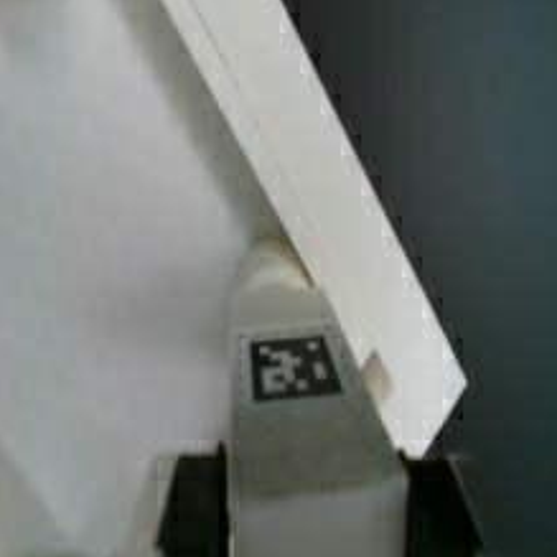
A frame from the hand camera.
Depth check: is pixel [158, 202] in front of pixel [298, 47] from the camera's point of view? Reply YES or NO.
NO
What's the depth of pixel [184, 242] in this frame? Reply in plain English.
From where the picture was taken, pixel [184, 242] is about 16.1cm away.
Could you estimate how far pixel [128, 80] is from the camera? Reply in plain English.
In camera coordinates, pixel [128, 80] has a depth of 15.2cm.
